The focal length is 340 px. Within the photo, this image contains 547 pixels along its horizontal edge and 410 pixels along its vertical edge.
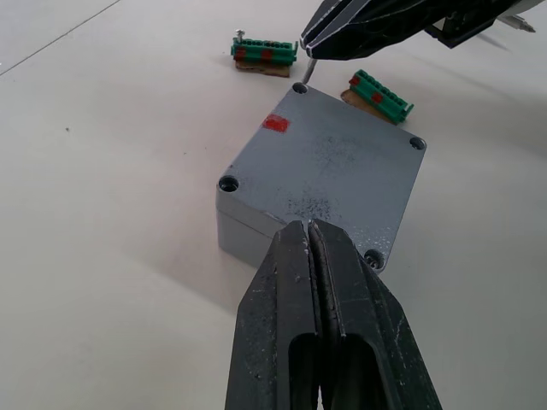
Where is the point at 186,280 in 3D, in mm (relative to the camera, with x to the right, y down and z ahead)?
(-39, 34, 150)

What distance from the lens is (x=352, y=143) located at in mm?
143

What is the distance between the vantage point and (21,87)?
0.642 feet

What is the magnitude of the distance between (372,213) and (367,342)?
0.250ft

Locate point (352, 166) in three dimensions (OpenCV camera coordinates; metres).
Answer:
(0.032, -0.015, 0.137)

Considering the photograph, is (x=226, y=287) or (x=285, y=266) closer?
(x=285, y=266)

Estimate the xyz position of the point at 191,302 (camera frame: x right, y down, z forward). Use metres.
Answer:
(-0.036, 0.043, 0.146)

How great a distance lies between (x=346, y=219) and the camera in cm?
12.3

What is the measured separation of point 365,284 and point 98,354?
0.115 meters

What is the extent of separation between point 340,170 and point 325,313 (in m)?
0.082

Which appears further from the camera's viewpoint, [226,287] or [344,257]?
[226,287]

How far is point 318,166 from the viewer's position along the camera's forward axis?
0.134 meters

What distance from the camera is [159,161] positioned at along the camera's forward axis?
179mm

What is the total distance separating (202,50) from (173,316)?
182mm

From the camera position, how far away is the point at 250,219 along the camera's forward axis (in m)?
0.128

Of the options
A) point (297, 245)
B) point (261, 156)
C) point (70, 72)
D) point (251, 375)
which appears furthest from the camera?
point (70, 72)

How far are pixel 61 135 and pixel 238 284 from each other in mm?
127

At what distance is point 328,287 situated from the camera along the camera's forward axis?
0.065 m

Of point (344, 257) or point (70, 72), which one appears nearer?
point (344, 257)

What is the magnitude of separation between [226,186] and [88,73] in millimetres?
149

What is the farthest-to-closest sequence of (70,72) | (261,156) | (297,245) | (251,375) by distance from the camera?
(70,72) → (261,156) → (297,245) → (251,375)

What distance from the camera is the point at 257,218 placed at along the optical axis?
0.125 meters

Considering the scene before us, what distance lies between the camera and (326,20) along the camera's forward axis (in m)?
0.144
